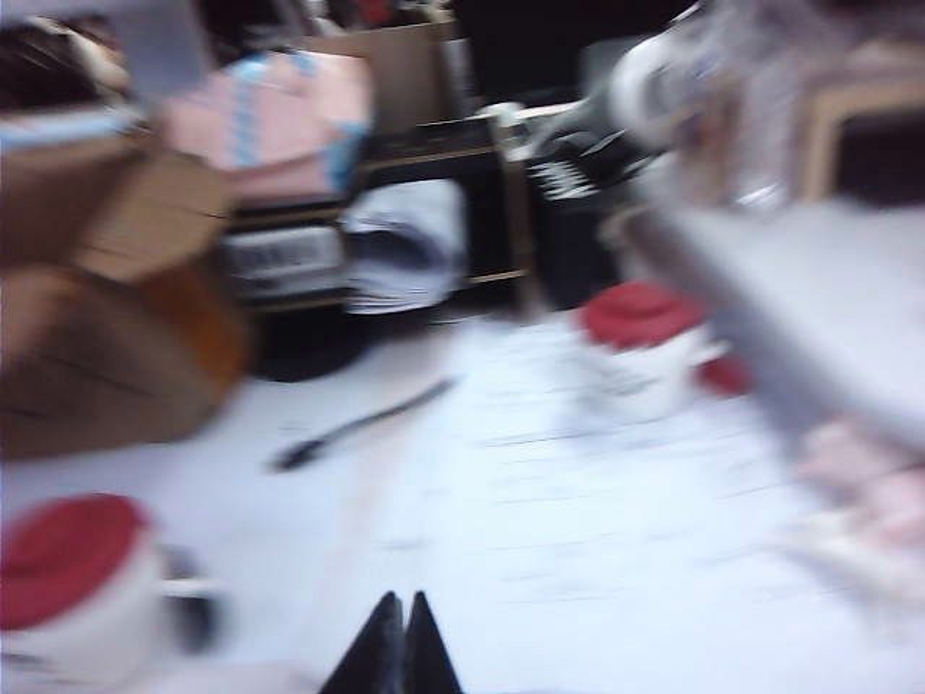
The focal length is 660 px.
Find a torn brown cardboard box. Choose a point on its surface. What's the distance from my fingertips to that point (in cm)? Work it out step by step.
Where the fingertips would meet: at (409, 600), depth ≈ 9.6 cm
Torn brown cardboard box: at (126, 340), depth ≈ 35.9 cm
Forward = object depth - fingertip depth = 35.9 - 9.6 = 26.3 cm
Right of the fingertips ≈ -17.8 cm
Down from the fingertips ≈ -4.0 cm
Distance = √(forward² + right² + down²) = √(26.3² + (-17.8)² + (-4.0)²) = 32.0 cm
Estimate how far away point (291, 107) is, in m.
0.436
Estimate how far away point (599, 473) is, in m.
0.343
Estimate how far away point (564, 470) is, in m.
0.347
